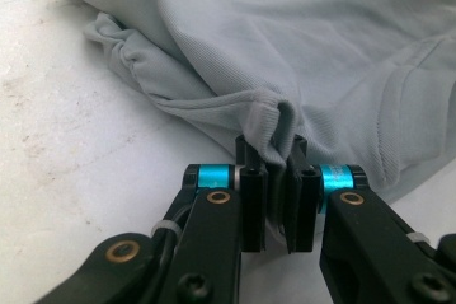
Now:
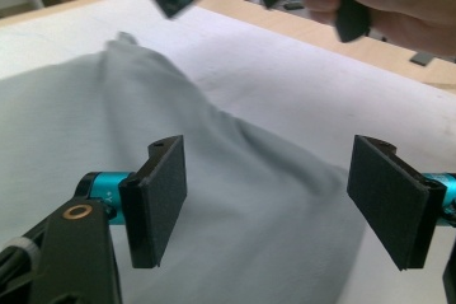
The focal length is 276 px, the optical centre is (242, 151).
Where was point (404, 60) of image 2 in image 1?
out of view
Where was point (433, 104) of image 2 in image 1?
out of view
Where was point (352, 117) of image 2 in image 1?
out of view
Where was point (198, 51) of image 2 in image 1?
out of view
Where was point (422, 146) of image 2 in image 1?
out of view
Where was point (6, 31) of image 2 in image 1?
out of view
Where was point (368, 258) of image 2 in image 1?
out of view
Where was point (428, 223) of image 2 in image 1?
on the gripper
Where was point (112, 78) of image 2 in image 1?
out of view
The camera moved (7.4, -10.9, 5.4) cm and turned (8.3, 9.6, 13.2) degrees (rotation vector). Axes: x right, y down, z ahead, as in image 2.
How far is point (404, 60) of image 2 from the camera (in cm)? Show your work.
Match in image 1: out of view, so can't triangulate
Estimated depth ≈ 33.0 cm
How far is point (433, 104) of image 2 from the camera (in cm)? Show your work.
Match in image 1: out of view, so can't triangulate
Estimated depth ≈ 25.9 cm
